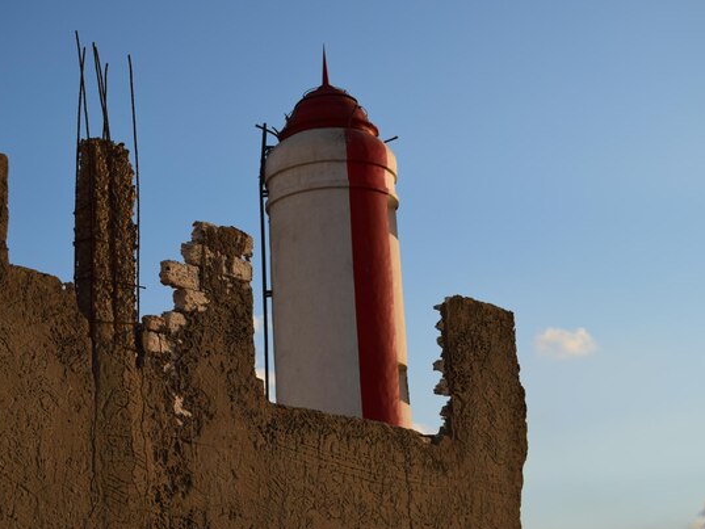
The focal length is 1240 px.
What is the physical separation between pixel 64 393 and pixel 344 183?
7.19 m

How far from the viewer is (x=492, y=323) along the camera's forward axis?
9.02m

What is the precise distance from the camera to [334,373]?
1233 centimetres

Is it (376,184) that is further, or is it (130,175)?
(376,184)

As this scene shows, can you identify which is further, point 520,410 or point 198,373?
point 520,410

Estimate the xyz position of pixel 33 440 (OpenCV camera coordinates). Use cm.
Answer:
(-153, 84, 595)

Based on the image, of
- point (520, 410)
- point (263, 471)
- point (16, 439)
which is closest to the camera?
point (16, 439)

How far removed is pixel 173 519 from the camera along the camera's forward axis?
6.52 metres

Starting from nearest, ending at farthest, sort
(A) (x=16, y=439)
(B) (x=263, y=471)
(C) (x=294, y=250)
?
(A) (x=16, y=439) → (B) (x=263, y=471) → (C) (x=294, y=250)

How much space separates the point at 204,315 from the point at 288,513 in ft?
4.05

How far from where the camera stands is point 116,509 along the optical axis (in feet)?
20.4

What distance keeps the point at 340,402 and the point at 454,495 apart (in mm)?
3962

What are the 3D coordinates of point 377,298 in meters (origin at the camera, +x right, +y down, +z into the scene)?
(0.26, 0.35, 12.78)

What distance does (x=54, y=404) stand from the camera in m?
6.11

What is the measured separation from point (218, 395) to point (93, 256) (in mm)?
1051

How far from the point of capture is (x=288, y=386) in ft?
40.9

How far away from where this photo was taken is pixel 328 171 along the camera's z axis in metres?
13.1

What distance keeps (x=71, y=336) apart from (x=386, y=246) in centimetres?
713

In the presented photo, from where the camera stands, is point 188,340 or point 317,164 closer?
point 188,340

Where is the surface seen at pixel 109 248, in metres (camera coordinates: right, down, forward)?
(-1.32, -0.09, 6.77)

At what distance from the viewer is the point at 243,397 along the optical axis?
7075 millimetres

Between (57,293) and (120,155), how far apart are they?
3.57ft

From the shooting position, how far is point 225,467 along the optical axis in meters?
6.84
